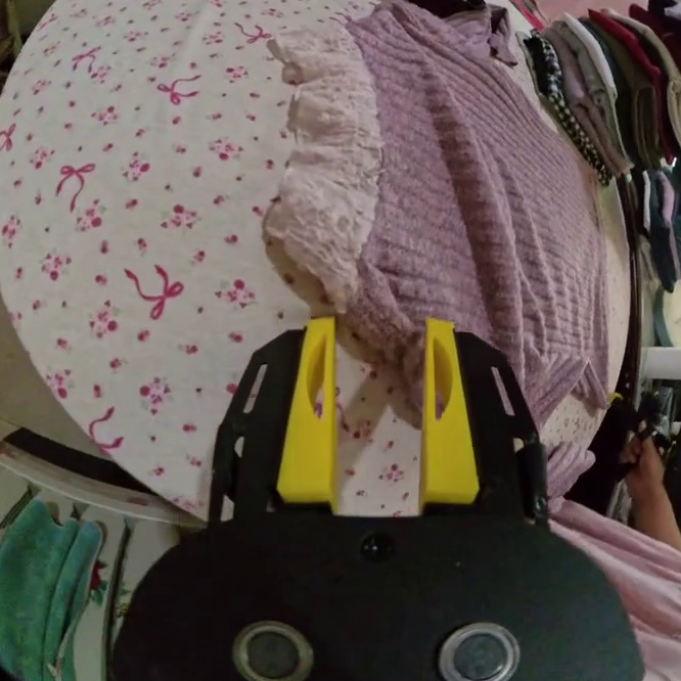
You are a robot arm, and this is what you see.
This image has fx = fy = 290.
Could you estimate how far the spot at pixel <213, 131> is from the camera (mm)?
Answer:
148
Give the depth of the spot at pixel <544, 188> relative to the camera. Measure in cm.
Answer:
29.2
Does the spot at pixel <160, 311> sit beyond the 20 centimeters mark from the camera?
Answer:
no
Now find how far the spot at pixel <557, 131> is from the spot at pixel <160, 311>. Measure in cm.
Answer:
68.0
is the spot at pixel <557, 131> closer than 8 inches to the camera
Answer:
no
